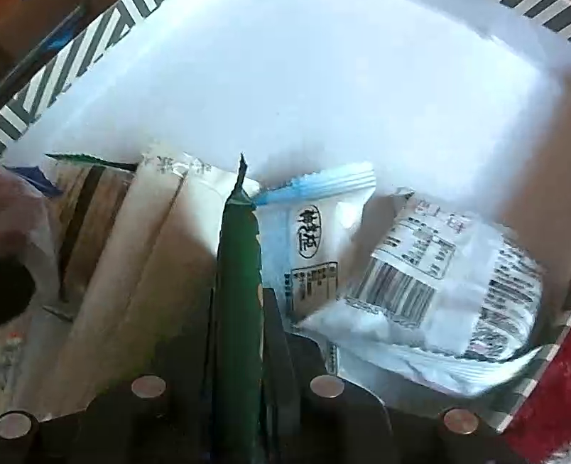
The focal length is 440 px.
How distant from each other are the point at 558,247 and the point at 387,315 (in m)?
0.08

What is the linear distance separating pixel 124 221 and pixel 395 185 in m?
0.10

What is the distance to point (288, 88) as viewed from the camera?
0.603 ft

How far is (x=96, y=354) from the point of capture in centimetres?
12.5

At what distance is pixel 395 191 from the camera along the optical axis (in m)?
0.16

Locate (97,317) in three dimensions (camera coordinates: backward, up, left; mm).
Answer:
(-127, -28, 58)

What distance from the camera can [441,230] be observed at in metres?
0.12

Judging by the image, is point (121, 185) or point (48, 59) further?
point (48, 59)

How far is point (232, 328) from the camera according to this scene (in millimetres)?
85

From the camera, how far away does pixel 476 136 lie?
0.16 m

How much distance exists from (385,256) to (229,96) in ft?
0.37

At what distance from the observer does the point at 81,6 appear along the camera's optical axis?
22.9cm

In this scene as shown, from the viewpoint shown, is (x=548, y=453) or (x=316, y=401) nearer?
(x=316, y=401)

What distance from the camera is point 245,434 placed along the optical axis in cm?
7.7

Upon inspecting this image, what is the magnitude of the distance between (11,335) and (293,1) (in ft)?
0.66

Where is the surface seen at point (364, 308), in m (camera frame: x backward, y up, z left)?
(-0.108, -0.020, -0.020)

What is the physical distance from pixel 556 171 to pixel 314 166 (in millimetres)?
99

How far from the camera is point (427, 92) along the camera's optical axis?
171mm

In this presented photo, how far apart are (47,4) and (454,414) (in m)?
0.32

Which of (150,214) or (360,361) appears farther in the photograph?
(150,214)

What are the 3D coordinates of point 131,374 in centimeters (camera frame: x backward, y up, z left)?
(-12.8, -4.6, 4.7)

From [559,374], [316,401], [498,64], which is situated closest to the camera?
[316,401]

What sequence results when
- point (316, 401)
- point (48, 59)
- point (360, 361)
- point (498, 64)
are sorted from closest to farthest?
point (316, 401), point (360, 361), point (498, 64), point (48, 59)
